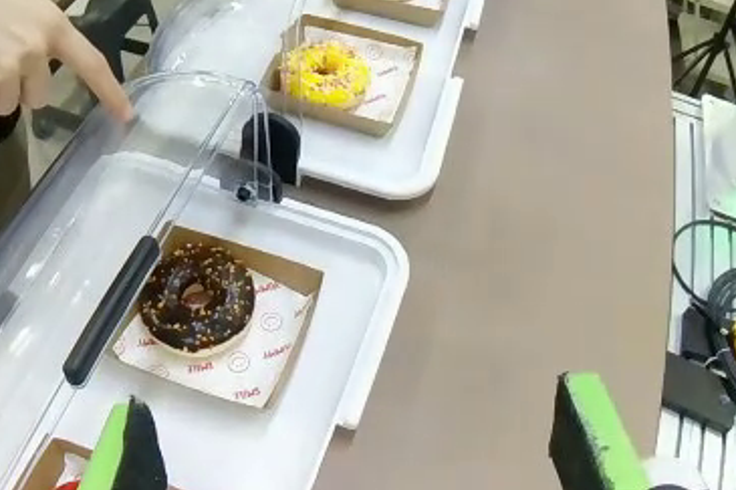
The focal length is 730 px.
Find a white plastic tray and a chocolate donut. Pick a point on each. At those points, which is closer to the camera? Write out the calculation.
White plastic tray: pixel (247, 458), depth ≈ 51.2 cm
Chocolate donut: pixel (198, 295), depth ≈ 57.2 cm
Compare the depths: 51.2 < 57.2
Answer: white plastic tray
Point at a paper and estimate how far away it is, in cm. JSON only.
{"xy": [242, 376], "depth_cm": 55.4}
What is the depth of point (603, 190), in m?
0.693
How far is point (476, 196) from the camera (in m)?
0.681
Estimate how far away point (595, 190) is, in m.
0.693
